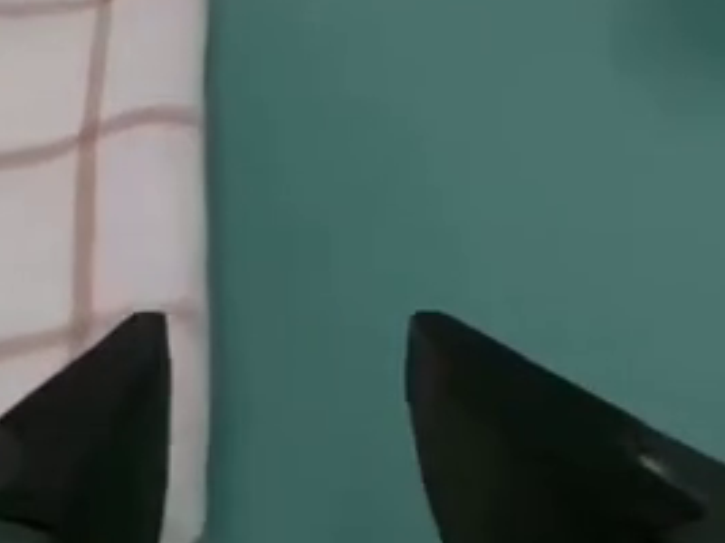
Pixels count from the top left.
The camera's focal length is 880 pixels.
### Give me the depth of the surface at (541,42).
28.4 centimetres.

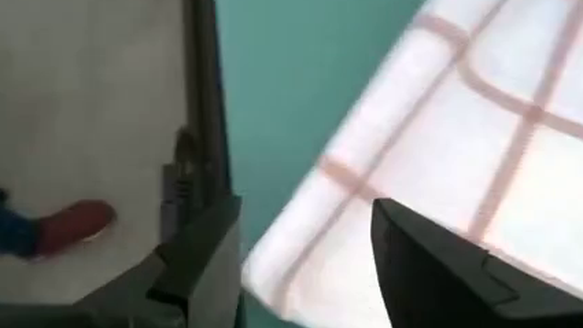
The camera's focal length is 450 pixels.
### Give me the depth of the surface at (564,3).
22.5 centimetres.

